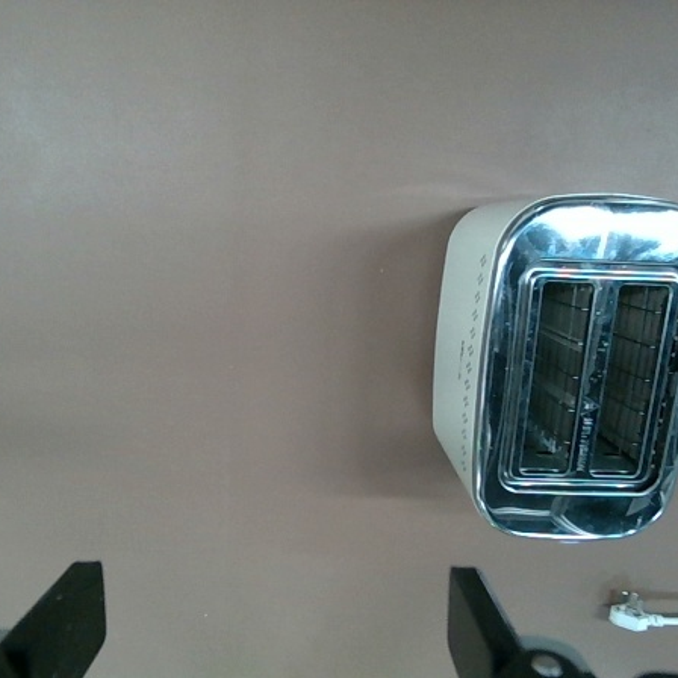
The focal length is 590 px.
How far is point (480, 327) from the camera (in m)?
0.412
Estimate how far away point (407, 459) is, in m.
0.609
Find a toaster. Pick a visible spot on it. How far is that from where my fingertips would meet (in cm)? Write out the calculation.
Where the fingertips would meet: at (281, 579), depth ≈ 16.4 cm
Toaster: at (574, 314), depth ≈ 40.7 cm
Ahead = object depth − fingertip depth = 40.7 − 16.4 = 24.3 cm
Right of the fingertips ≈ 18.8 cm
Down from the fingertips ≈ -9.6 cm
Total distance = √(ahead² + right² + down²) = √(24.3² + 18.8² + (-9.6)²) = 32.2 cm
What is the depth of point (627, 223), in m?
0.379
